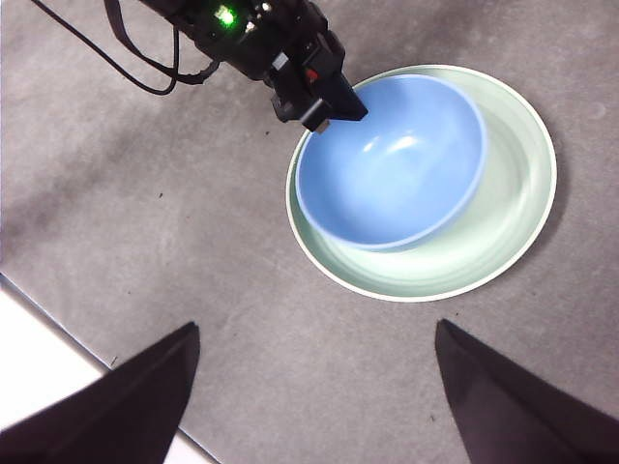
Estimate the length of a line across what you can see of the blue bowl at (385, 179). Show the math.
Actual span ≈ 14.3 cm
Edge pixels: (323, 233), (466, 95)
Apparent span = sqrt((466 - 323)^2 + (233 - 95)^2) = 199 px
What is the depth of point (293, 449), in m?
0.311
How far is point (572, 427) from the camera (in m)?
0.071
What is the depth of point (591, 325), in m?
0.285
